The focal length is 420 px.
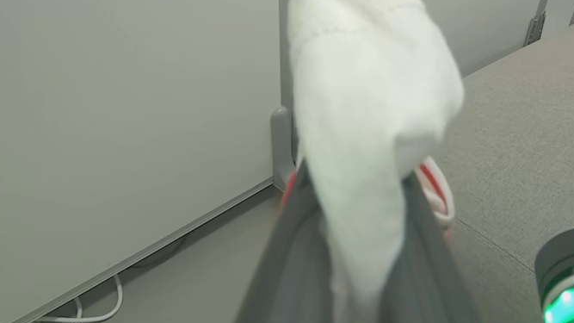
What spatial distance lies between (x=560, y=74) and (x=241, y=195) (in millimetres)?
641

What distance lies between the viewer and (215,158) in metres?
0.789

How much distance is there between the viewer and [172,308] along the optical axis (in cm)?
79.6

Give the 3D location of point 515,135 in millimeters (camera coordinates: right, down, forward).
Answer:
(306, -31, 527)

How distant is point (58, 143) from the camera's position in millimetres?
600

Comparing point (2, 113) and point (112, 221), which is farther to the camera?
point (112, 221)

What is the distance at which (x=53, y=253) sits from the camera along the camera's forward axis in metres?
0.685

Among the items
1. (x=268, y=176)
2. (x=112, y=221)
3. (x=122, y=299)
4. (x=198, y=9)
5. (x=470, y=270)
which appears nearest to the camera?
(x=470, y=270)

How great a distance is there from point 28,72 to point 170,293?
17.68 inches

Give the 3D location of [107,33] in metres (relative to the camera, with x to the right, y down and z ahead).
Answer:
(-0.224, -0.163, 0.557)

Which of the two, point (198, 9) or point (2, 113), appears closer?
point (2, 113)

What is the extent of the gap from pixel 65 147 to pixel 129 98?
0.099m

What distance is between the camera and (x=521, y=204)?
444mm

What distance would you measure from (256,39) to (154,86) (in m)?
0.177

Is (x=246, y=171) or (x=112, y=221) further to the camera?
(x=246, y=171)

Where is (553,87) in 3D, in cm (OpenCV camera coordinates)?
(42.8, -11.4, 60.9)

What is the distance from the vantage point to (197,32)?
631 millimetres

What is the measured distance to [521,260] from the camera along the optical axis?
16.24 inches

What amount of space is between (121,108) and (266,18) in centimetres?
25.8

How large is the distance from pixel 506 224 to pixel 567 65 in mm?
424

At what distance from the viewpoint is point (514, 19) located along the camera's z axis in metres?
1.256

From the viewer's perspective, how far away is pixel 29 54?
0.520m

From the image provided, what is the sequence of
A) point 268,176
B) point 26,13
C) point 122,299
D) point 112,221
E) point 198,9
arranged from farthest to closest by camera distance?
point 268,176
point 122,299
point 112,221
point 198,9
point 26,13
